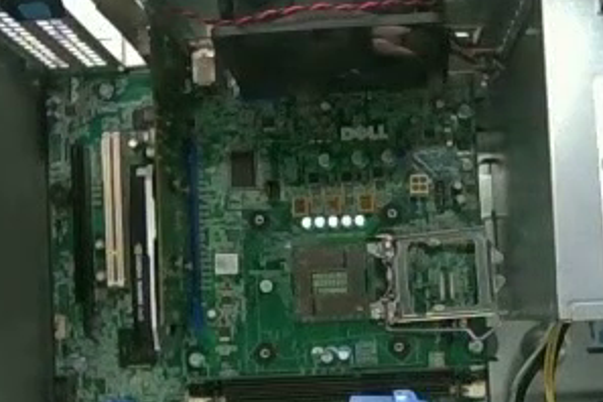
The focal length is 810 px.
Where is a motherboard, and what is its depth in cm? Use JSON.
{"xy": [269, 258], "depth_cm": 45.6}
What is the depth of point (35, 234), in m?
0.44
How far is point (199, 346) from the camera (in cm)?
45.6
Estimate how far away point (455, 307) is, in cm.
44.4
